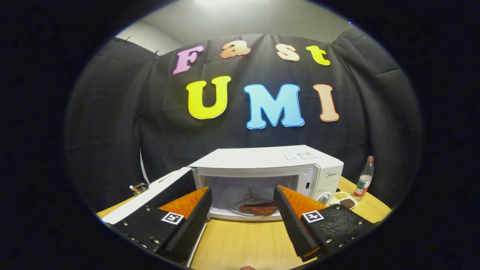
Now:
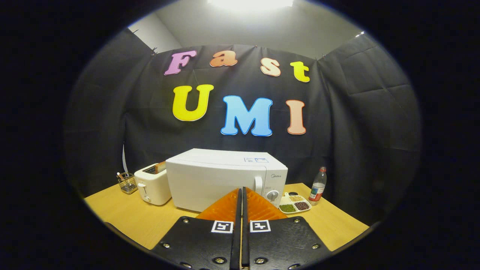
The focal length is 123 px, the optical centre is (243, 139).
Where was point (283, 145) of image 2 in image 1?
[318, 135]
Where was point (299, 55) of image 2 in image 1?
[311, 40]
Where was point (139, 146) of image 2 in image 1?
[157, 152]
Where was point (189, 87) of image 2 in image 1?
[204, 82]
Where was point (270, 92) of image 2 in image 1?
[294, 77]
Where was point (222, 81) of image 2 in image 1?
[239, 71]
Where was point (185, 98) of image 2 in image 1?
[200, 94]
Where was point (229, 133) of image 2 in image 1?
[257, 127]
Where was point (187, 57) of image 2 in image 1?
[194, 53]
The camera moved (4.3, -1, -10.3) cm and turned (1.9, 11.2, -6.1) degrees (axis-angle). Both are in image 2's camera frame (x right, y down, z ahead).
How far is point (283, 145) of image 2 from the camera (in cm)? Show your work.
Match in image 1: (318, 135)
Lens distortion: too large to triangulate
Depth by eye ≈ 82.8 cm
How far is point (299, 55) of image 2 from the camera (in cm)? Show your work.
Match in image 1: (311, 40)
Lens distortion: too large to triangulate
Depth by eye ≈ 85.7 cm
